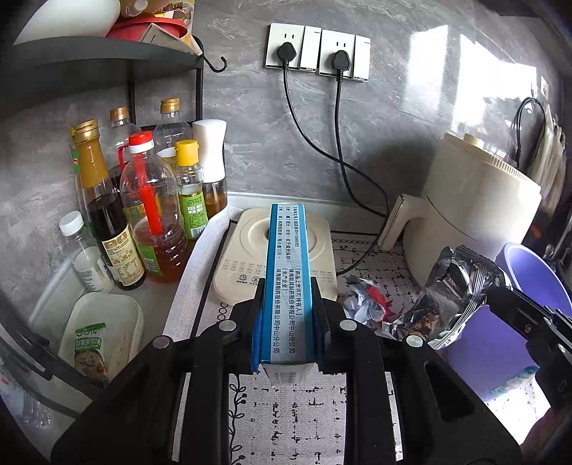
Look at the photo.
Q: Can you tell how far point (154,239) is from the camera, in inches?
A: About 9.9 inches.
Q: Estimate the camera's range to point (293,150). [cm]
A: About 39.1 centimetres.
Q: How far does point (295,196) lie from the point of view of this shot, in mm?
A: About 447 millimetres.
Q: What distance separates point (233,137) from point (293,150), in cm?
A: About 11.6 centimetres.
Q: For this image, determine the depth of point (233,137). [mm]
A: About 378 millimetres.
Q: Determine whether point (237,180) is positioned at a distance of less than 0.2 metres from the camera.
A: No.
